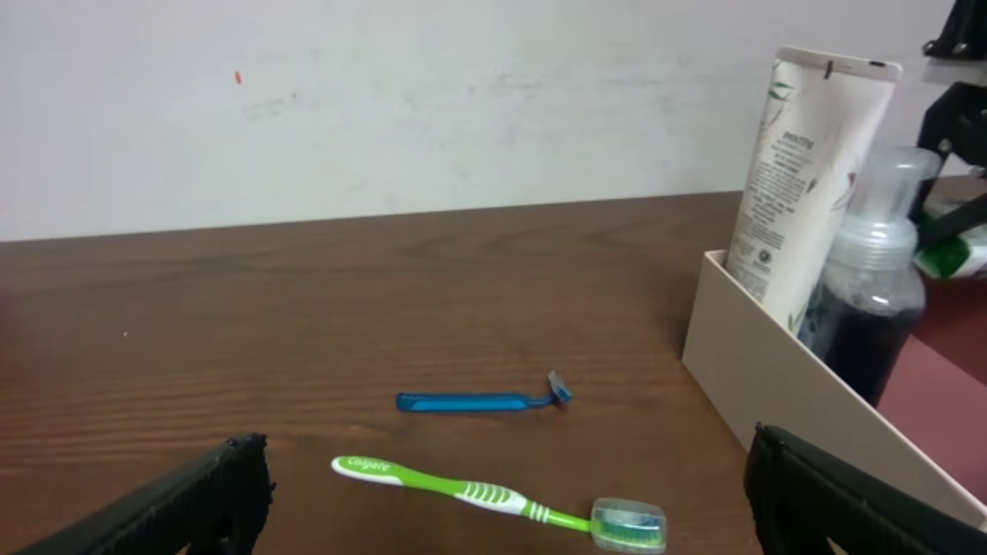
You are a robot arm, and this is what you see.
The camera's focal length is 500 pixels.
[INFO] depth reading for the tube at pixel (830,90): 0.237 meters
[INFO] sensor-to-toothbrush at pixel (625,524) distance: 0.248 meters
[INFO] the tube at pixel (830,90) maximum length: 0.127 meters
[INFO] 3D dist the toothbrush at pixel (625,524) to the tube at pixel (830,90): 0.233 meters
